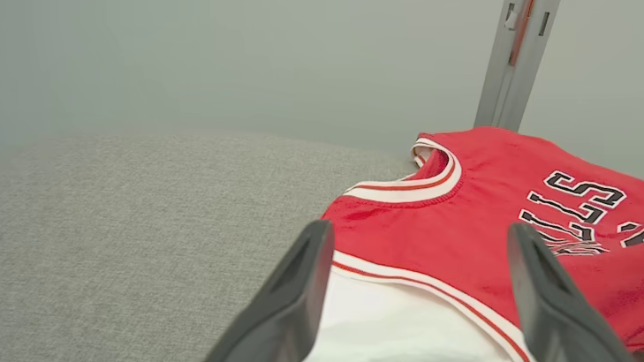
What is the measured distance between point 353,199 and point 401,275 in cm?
8.6

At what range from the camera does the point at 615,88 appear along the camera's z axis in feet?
2.095

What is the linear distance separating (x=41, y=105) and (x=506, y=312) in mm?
863

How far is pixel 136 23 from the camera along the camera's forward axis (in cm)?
74.1

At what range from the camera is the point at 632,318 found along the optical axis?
21.2 cm

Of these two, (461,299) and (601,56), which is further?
(601,56)

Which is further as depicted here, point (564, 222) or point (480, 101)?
point (480, 101)

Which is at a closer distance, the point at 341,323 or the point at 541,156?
the point at 341,323

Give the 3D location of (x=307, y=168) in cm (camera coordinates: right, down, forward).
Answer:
(-1.2, -1.2, 40.0)

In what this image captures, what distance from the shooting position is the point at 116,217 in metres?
0.322

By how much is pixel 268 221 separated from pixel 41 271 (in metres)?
0.132

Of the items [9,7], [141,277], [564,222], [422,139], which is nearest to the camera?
[141,277]

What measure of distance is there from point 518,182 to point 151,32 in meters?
0.623

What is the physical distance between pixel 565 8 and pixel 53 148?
0.663 metres

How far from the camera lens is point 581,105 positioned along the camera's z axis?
0.663 m

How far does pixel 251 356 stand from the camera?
7.2cm

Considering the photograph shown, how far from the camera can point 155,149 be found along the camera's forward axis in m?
0.422

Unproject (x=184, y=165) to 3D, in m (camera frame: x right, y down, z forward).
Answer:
(-0.114, -0.012, 0.395)

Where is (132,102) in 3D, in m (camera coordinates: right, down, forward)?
(-0.315, -0.131, 0.809)

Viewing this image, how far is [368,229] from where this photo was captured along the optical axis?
0.300 metres

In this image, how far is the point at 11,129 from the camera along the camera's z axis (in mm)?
868

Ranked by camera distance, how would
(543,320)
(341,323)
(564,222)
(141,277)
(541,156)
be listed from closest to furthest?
1. (543,320)
2. (341,323)
3. (141,277)
4. (564,222)
5. (541,156)
